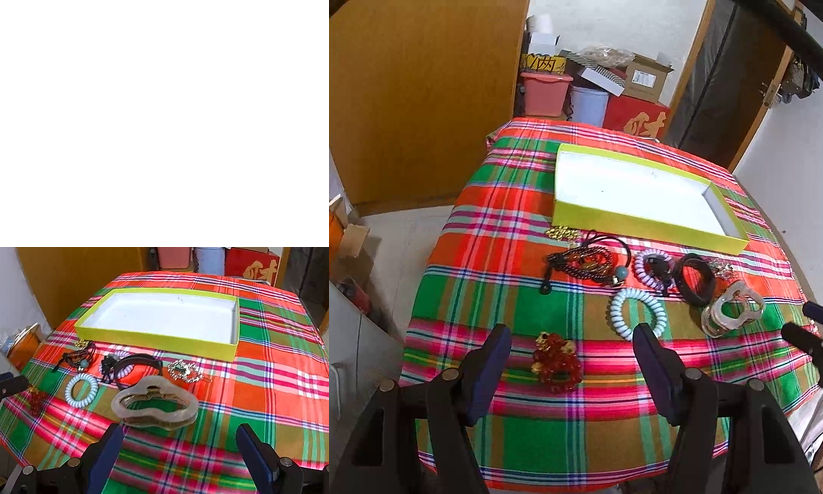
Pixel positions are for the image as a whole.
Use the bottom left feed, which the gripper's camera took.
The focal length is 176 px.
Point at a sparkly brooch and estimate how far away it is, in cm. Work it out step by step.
Position in the image: (183, 368)
Endpoints: (167, 366), (203, 376)
Apparent size = √((203 − 167)² + (376 − 366)²) = 37 px
Real size ≈ 5.1 cm
Distance from the camera = focal length × real size ÷ apparent size = 176 × 5.1 ÷ 37 = 24.3 cm
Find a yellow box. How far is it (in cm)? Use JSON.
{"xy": [156, 337], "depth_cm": 24.4}
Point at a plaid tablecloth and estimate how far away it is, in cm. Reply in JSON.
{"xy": [280, 394], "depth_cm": 20.7}
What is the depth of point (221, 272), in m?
0.975
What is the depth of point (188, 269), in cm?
94.9
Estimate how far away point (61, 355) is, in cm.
27.2
